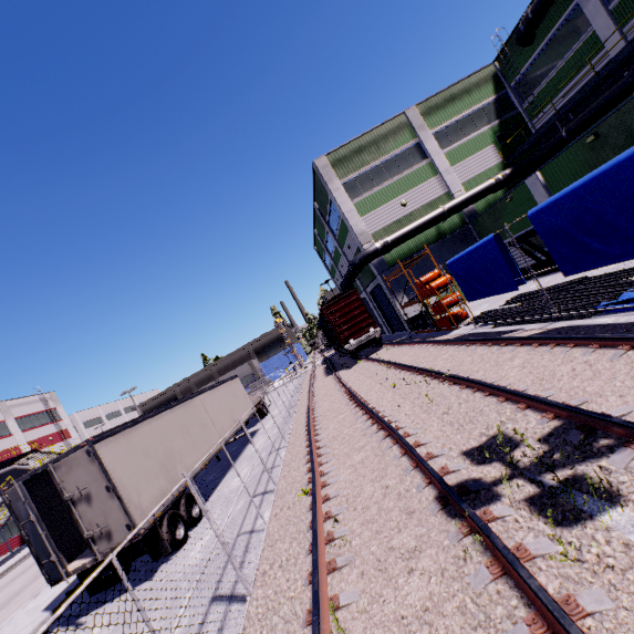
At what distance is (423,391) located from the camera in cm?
1044

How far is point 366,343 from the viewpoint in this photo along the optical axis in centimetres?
2706

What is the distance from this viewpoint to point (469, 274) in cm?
1370

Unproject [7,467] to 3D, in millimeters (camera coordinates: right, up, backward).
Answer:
(-33082, -16125, -37348)

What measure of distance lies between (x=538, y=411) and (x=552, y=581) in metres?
3.34

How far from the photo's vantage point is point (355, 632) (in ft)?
11.7

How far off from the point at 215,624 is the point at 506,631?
174 inches

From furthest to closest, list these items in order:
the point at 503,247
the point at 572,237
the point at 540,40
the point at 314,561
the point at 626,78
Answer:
the point at 540,40
the point at 626,78
the point at 503,247
the point at 572,237
the point at 314,561

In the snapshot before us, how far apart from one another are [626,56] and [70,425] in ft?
214

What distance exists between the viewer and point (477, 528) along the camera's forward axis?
155 inches

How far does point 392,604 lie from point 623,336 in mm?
5977

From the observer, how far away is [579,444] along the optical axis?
4569mm

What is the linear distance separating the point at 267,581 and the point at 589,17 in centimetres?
3084

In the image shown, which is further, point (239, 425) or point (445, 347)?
point (239, 425)

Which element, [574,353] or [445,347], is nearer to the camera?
[574,353]

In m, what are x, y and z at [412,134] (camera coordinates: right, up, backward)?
(7.38, 14.07, -27.90)

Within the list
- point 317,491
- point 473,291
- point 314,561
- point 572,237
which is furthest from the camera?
point 473,291

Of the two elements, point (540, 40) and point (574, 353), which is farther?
point (540, 40)

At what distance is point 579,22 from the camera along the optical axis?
2171 cm

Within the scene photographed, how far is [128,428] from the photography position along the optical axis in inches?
421

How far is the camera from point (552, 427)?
5184 millimetres

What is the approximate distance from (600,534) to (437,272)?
16679 millimetres

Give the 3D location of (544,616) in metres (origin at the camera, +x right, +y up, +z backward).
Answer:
(1.81, -2.38, -2.72)
